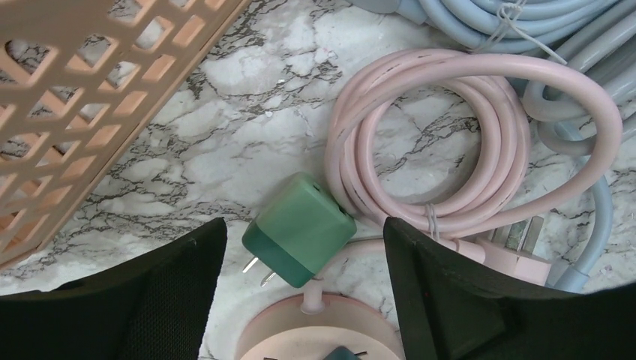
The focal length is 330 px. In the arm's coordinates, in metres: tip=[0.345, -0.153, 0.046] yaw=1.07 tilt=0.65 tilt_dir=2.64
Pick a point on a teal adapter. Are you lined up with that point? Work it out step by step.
Teal adapter: pixel (301, 229)
Where the gripper would land if it went straight down: (305, 224)
Gap right in the picture ≈ -0.002 m
Gap up in the picture ≈ -0.001 m
Picture right, in the arm's axes = (cos(yaw), sin(yaw)) = (cos(1.07), sin(1.07)) = (0.480, 0.877)
Picture up, in the arm's axes = (-sin(yaw), cos(yaw)) = (-0.877, 0.480)
Move = gap right × picture right + gap up × picture up = -0.002 × (0.480, 0.877) + (-0.001) × (-0.877, 0.480) = (0.000, -0.002) m
Goal = tip + move = (0.345, -0.153) + (0.000, -0.002) = (0.345, -0.155) m
Length of the move = √(0.000² + (-0.002)²) = 0.002 m
Lined up (within 0.02 m)? 0.002 < 0.02, so yes
